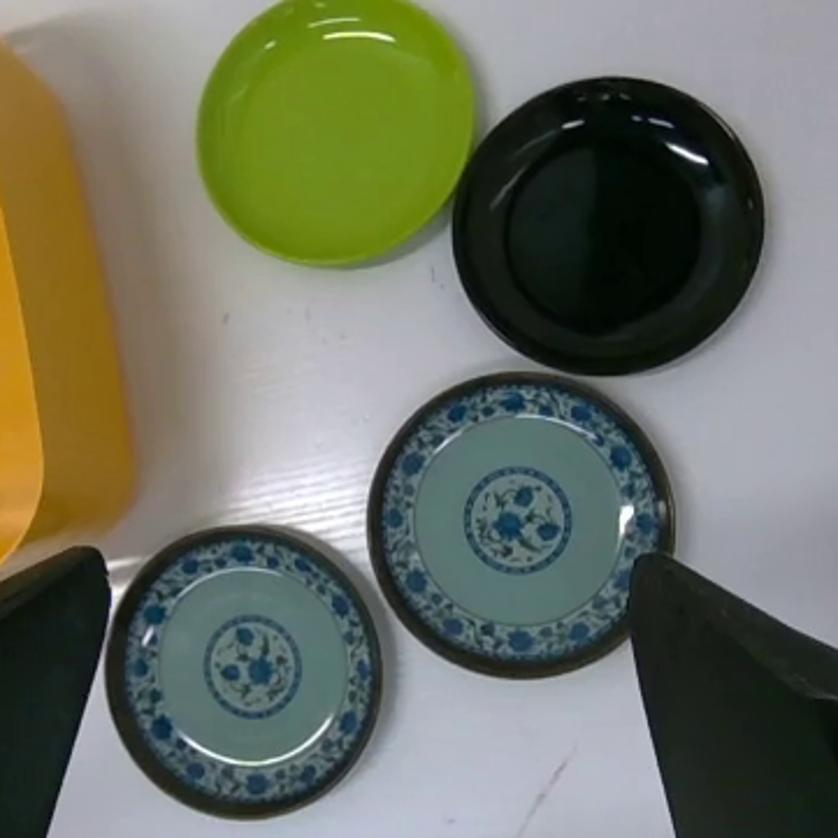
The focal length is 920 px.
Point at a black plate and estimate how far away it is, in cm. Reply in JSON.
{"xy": [607, 233], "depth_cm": 46.0}
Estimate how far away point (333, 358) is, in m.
0.488
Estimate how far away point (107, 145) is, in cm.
52.0
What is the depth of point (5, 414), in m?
0.518
